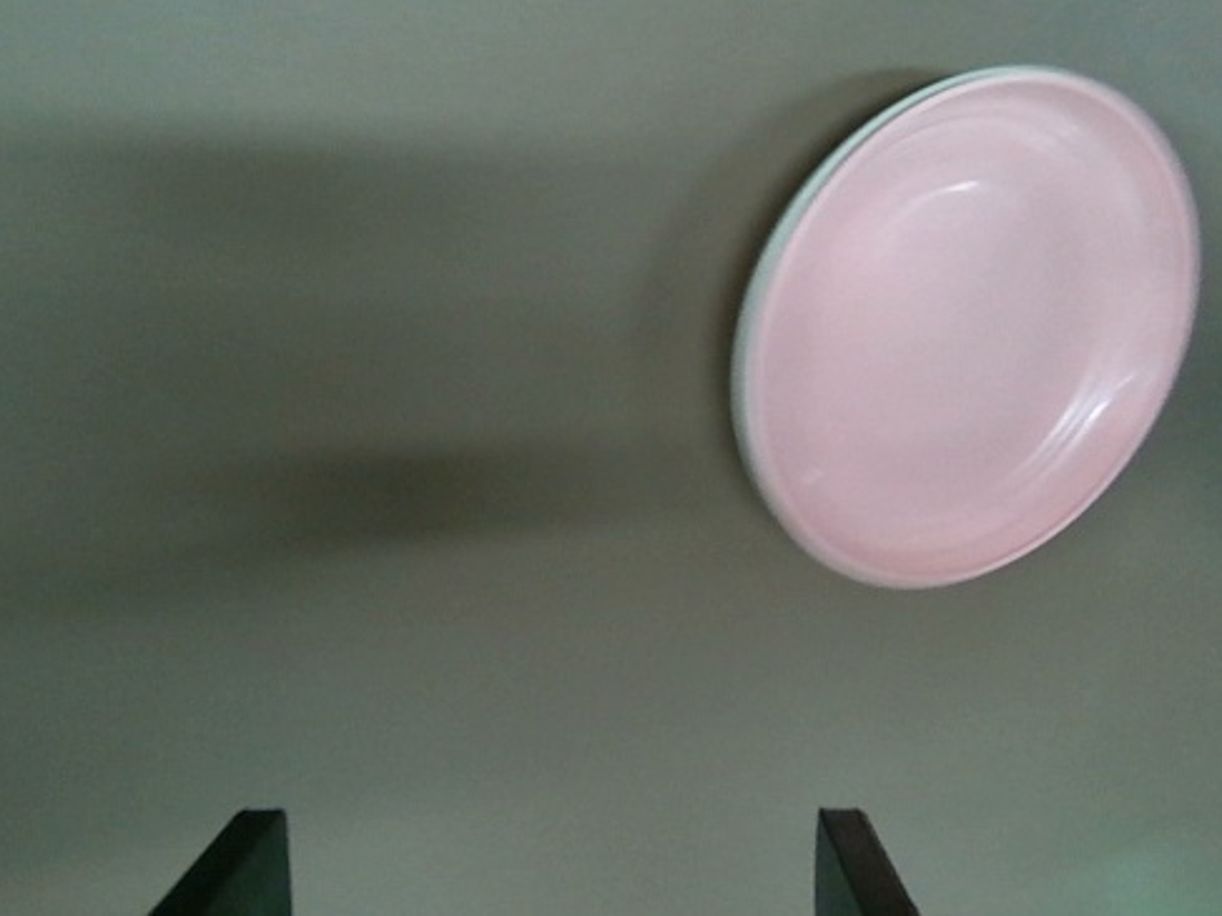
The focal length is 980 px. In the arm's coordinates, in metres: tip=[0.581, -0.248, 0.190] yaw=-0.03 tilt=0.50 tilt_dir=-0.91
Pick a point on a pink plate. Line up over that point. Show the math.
Pink plate: at (962, 340)
Where the gripper would land: (388, 406)
Error right in the picture ≈ 0.225 m
Error up in the picture ≈ -0.003 m
Picture right, in the arm's axes = (cos(yaw), sin(yaw)) = (cos(-0.03), sin(-0.03)) = (1.000, -0.030)
Picture up, in the arm's axes = (-sin(yaw), cos(yaw)) = (0.030, 1.000)
Move = error right · picture right + error up · picture up = 0.225 · (1.000, -0.030) + (-0.003) · (0.030, 1.000) = (0.225, -0.010) m
Target = tip + move = (0.581, -0.248) + (0.225, -0.010) = (0.806, -0.258) m
Length of the move = √(0.225² + (-0.010)²) = 0.225 m
Already lined up (within 0.02 m)? 0.225 ≥ 0.02, so no
